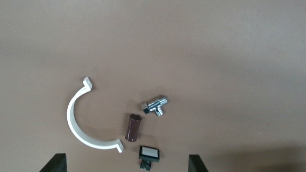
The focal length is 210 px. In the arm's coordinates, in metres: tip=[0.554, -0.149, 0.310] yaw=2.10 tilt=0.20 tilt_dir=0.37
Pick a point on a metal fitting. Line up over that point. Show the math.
Metal fitting: at (154, 106)
Spot straight below the gripper: (139, 76)
Gap right in the picture ≈ 0.034 m
Gap up in the picture ≈ -0.067 m
Picture right, in the arm's axes = (cos(yaw), sin(yaw)) = (cos(2.10), sin(2.10)) = (-0.505, 0.863)
Picture up, in the arm's axes = (-sin(yaw), cos(yaw)) = (-0.863, -0.505)
Move = gap right * picture right + gap up * picture up = 0.034 * (-0.505, 0.863) + (-0.067) * (-0.863, -0.505) = (0.041, 0.063) m
Target = tip + move = (0.554, -0.149) + (0.041, 0.063) = (0.595, -0.086) m
Distance to move = sqrt(0.041^2 + 0.063^2) = 0.075 m
Lined up before moving (within 0.02 m)? 0.075 >= 0.02, so no
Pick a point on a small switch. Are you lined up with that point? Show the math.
Small switch: at (149, 154)
Spot straight below the gripper: (139, 76)
Gap right in the picture ≈ 0.021 m
Gap up in the picture ≈ -0.192 m
Picture right, in the arm's axes = (cos(yaw), sin(yaw)) = (cos(2.10), sin(2.10)) = (-0.505, 0.863)
Picture up, in the arm's axes = (-sin(yaw), cos(yaw)) = (-0.863, -0.505)
Move = gap right * picture right + gap up * picture up = 0.021 * (-0.505, 0.863) + (-0.192) * (-0.863, -0.505) = (0.155, 0.115) m
Target = tip + move = (0.554, -0.149) + (0.155, 0.115) = (0.709, -0.034) m
Distance to move = sqrt(0.155^2 + 0.115^2) = 0.193 m
Lined up (within 0.02 m)? 0.193 >= 0.02, so no
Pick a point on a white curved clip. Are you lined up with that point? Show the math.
White curved clip: at (74, 125)
Spot straight below the gripper: (139, 76)
Gap right in the picture ≈ -0.161 m
Gap up in the picture ≈ -0.120 m
Picture right, in the arm's axes = (cos(yaw), sin(yaw)) = (cos(2.10), sin(2.10)) = (-0.505, 0.863)
Picture up, in the arm's axes = (-sin(yaw), cos(yaw)) = (-0.863, -0.505)
Move = gap right * picture right + gap up * picture up = -0.161 * (-0.505, 0.863) + (-0.120) * (-0.863, -0.505) = (0.185, -0.078) m
Target = tip + move = (0.554, -0.149) + (0.185, -0.078) = (0.739, -0.227) m
Distance to move = sqrt(0.185^2 + (-0.078)^2) = 0.201 m
Lined up (within 0.02 m)? 0.201 >= 0.02, so no
